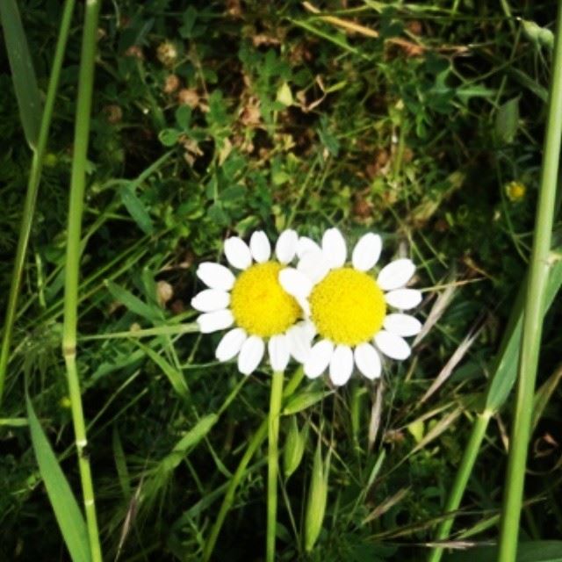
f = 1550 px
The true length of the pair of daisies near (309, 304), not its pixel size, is 44 mm.
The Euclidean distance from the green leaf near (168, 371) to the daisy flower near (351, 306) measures 53 mm.
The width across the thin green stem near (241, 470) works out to 2 mm.
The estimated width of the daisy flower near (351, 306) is 30 mm.
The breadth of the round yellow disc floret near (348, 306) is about 15 mm.
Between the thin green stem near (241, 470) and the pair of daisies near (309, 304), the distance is 39 mm.
